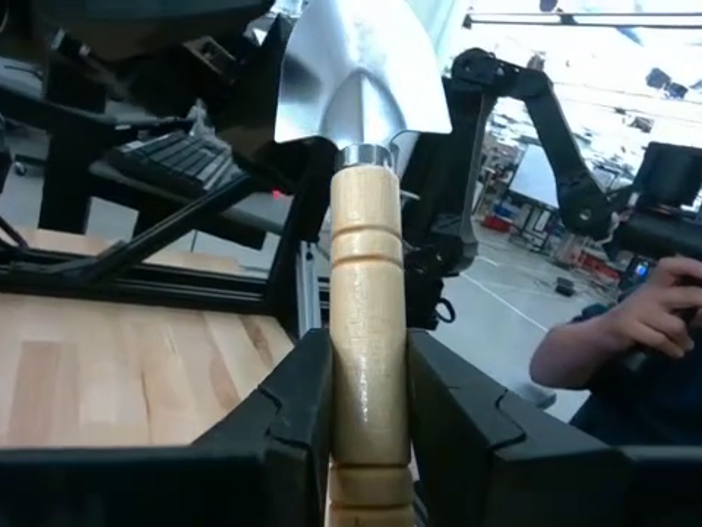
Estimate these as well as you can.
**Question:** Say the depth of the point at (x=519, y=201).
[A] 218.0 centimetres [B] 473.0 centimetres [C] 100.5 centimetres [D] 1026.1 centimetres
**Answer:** B

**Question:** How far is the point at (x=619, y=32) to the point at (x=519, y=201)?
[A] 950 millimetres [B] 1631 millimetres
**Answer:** B

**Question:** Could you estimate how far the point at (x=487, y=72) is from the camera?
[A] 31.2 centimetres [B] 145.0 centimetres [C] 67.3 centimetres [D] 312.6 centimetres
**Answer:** C

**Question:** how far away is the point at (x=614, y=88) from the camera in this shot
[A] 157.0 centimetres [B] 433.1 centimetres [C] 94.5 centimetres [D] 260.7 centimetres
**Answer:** B

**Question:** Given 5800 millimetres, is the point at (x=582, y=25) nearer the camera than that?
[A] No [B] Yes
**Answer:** B

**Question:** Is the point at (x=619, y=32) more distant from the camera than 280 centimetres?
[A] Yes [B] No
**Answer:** A

